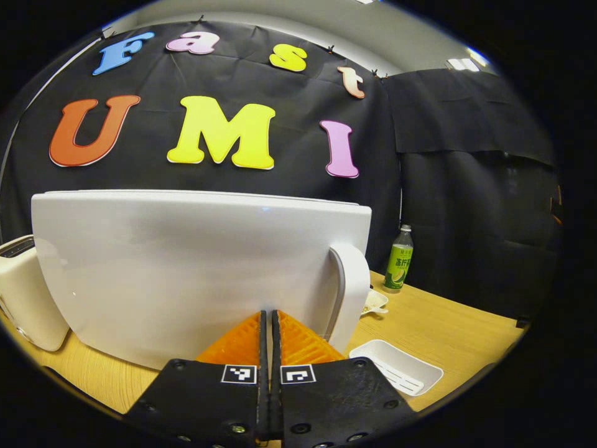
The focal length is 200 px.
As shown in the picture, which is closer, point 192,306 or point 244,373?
point 244,373

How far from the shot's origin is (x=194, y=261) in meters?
0.110

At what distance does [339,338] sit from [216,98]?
2.644 ft

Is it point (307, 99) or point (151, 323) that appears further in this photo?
point (307, 99)

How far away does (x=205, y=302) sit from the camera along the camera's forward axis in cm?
11.7

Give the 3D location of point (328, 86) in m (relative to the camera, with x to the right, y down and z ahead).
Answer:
(0.183, -0.787, 0.779)

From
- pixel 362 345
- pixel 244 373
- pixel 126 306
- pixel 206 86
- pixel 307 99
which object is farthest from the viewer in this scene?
pixel 307 99

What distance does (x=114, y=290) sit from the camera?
8.8 cm

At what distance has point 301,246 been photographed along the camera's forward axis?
13.8cm

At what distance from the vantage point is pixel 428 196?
944 millimetres

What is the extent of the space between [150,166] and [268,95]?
546 millimetres

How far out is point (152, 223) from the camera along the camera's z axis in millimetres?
96

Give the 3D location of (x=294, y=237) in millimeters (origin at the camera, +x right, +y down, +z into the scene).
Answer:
(-3, 10, 135)

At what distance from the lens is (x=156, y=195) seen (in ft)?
0.314

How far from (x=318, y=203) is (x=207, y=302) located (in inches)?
4.41

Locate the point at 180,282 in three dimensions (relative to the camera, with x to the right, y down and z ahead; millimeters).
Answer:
(-76, 44, 108)

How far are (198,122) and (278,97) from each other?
0.359 meters

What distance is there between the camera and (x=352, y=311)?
0.436 feet

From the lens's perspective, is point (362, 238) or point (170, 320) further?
point (362, 238)

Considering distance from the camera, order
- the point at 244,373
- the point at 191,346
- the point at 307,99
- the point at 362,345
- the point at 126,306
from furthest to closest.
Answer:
the point at 307,99 → the point at 362,345 → the point at 191,346 → the point at 126,306 → the point at 244,373

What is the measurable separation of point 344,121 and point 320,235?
0.901 metres

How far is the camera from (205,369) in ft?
0.182

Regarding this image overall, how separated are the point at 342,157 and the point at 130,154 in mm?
806
